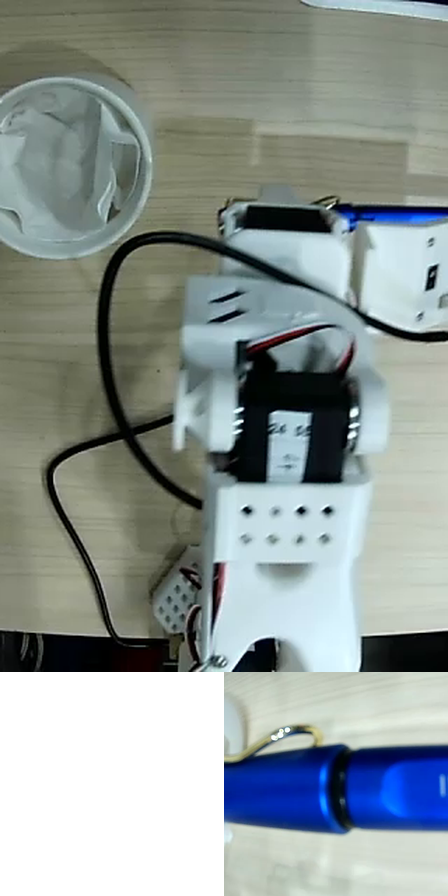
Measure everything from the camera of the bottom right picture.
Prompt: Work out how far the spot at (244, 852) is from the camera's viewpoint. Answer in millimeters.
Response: The depth is 136 mm.

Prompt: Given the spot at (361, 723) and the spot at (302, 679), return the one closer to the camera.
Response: Looks like the spot at (361, 723).

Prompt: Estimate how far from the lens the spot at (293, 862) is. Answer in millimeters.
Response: Roughly 117 mm.

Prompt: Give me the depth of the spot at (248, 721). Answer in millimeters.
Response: That's 149 mm.

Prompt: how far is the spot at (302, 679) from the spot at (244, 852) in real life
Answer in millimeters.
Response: They're about 92 mm apart.

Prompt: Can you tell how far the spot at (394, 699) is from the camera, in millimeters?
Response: Approximately 101 mm.

